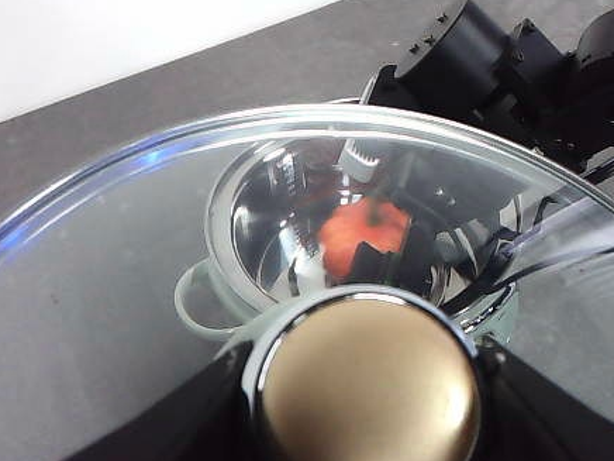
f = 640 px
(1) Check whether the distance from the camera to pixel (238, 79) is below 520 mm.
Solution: no
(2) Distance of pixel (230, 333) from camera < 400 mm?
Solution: yes
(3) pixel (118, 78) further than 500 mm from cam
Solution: yes
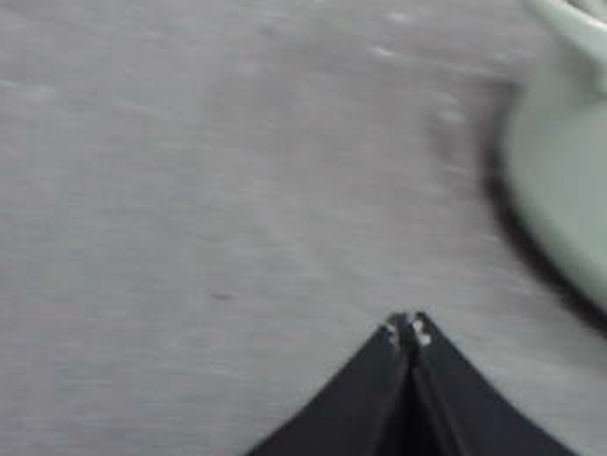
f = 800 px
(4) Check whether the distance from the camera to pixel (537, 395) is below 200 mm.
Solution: no
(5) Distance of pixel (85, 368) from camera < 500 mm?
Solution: yes
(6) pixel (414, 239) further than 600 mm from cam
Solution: no
